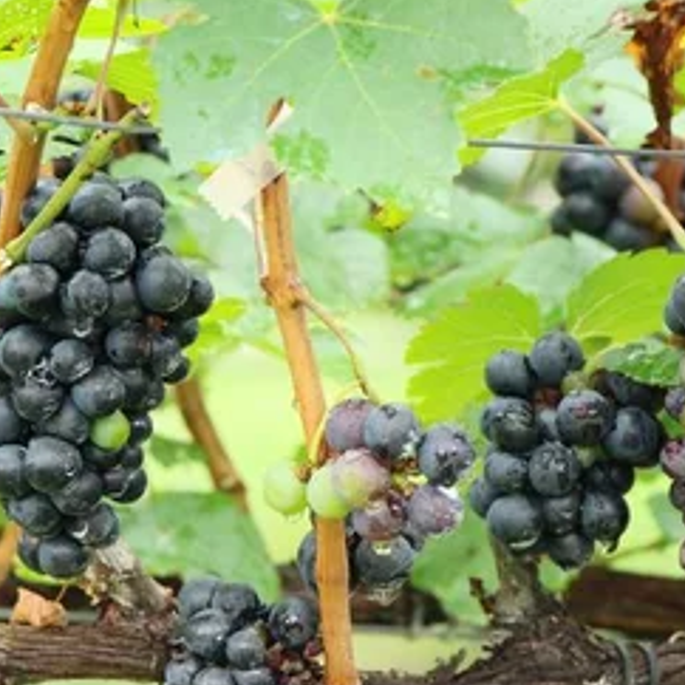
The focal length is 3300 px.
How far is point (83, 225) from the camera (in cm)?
133.1
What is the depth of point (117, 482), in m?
1.368
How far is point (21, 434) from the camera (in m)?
1.350
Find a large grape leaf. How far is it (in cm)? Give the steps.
Position in the image: (338, 63)
Edge pixels: (159, 80), (525, 46)
Size in the image = sqrt((525 - 159)^2 + (80 - 46)^2) = 368 px
Physical size: about 14.0 cm
Depth = focal length * physical size / size in the image = 3300 * 14.0 / 368 = 125.5 cm
